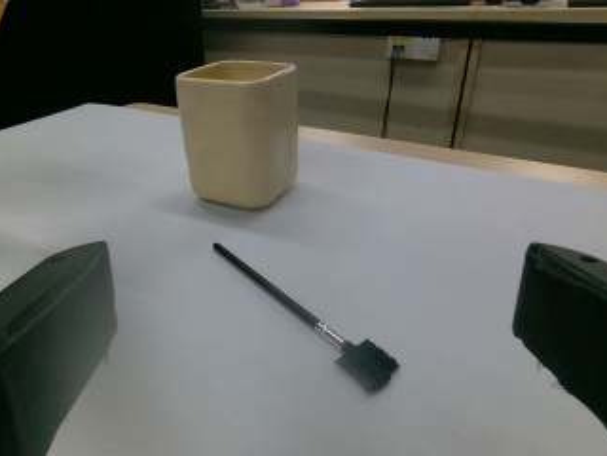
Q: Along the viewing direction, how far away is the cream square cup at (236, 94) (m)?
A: Depth: 0.30 m.
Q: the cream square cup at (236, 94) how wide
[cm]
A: I'd estimate 10 cm.
